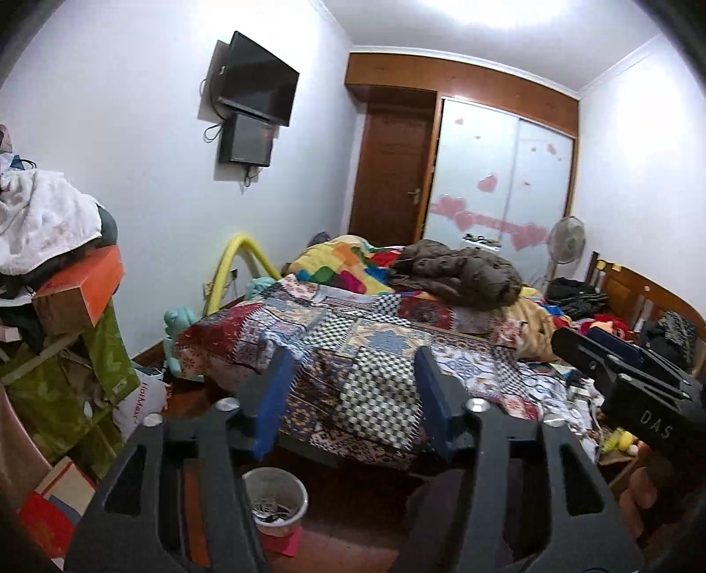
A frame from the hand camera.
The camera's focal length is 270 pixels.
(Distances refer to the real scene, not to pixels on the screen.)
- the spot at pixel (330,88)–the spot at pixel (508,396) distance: 2.70m
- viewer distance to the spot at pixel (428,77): 2.05m
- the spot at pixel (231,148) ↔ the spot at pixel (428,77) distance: 2.13m
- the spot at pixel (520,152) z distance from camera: 2.06m
